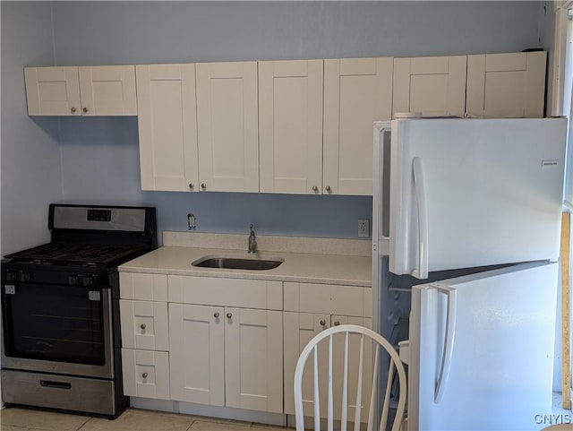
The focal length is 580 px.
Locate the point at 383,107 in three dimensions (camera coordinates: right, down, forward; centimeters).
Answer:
(50, -56, 302)

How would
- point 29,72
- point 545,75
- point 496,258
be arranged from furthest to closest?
point 29,72 → point 545,75 → point 496,258

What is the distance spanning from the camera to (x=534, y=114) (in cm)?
285

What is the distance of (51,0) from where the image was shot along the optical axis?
3.72 meters

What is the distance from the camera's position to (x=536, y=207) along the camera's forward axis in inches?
82.7

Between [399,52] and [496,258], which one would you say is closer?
[496,258]

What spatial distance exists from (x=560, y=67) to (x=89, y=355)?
2.82m

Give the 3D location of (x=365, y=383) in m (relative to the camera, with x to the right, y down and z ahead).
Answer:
(0.40, 0.85, 2.95)

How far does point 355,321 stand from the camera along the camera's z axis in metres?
2.96

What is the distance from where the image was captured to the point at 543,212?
211 centimetres

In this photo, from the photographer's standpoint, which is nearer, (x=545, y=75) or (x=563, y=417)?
(x=563, y=417)

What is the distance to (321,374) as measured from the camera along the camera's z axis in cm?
303

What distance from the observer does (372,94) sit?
3.03m

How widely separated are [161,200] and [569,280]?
241 centimetres

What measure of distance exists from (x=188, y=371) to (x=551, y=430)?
2.05m

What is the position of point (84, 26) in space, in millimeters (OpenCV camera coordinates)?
(-1281, -1199, 3691)

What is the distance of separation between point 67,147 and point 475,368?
2990 mm

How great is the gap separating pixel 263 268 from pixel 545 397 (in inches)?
69.3

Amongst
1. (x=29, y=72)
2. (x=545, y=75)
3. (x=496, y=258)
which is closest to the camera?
(x=496, y=258)

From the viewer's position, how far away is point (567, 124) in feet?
6.87

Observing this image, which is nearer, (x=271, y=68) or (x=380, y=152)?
(x=380, y=152)

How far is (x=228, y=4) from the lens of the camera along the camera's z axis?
3.47 metres

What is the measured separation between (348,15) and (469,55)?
72 centimetres
